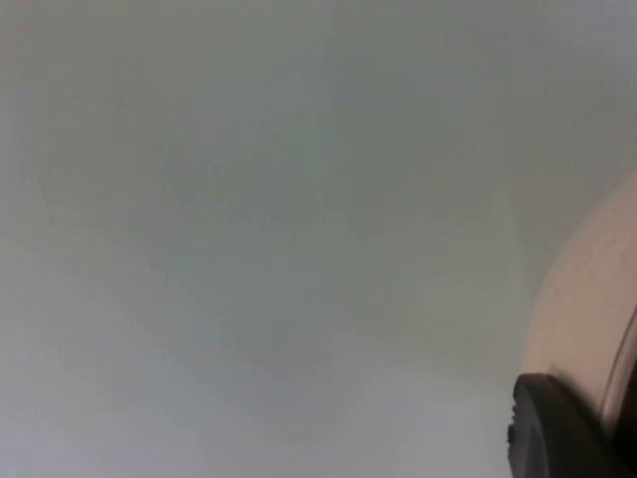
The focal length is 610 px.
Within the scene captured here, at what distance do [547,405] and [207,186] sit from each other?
13.2 centimetres

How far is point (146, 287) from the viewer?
7.91 inches

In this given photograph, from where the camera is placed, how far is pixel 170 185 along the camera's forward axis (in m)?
0.199

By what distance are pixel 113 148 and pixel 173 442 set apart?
9.9cm

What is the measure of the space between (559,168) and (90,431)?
18.4 cm

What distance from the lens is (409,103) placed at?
0.206 metres

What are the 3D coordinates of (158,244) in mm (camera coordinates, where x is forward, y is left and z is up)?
(200, 54, 2)

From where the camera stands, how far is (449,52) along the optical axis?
0.207 m

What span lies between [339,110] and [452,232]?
0.057m

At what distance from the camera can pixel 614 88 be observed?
219mm

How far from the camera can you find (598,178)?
0.724ft

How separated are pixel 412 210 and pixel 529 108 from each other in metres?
0.054

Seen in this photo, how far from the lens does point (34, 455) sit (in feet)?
0.659

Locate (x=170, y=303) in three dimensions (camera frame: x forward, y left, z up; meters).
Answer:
(0.203, 0.050, -0.018)

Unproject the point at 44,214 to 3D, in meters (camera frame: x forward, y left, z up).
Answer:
(0.194, 0.087, 0.011)

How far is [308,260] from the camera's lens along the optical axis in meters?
0.208

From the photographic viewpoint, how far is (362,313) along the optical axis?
0.213m

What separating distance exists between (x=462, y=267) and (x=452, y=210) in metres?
0.021
